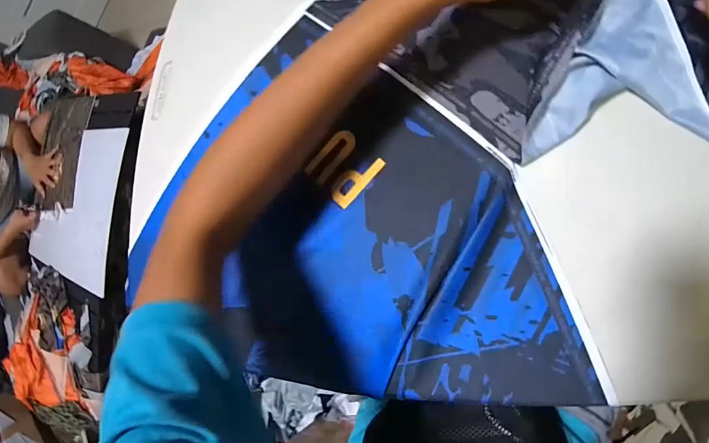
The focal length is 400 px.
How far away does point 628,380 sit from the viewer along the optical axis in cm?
23.0

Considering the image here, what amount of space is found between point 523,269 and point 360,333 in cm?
13.6

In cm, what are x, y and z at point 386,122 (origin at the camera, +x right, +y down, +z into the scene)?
(2.5, -8.2, 32.6)

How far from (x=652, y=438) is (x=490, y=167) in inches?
41.49

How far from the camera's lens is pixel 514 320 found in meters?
0.271

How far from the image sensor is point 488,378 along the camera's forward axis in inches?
10.72

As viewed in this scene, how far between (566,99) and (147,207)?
1.399ft

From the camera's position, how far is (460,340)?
282mm

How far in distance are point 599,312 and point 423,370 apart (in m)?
0.142

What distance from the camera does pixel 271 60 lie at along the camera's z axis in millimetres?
374

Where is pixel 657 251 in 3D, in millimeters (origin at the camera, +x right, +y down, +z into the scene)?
(222, 19, 236)

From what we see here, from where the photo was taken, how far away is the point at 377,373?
297 millimetres

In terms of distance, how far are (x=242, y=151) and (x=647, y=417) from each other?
1135 millimetres

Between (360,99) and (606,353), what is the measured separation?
0.287 m

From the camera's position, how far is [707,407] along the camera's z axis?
69.1 cm

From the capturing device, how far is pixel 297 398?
1.036m

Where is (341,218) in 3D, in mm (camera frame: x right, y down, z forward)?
(-11, -2, 330)

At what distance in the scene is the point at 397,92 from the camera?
32.7 centimetres
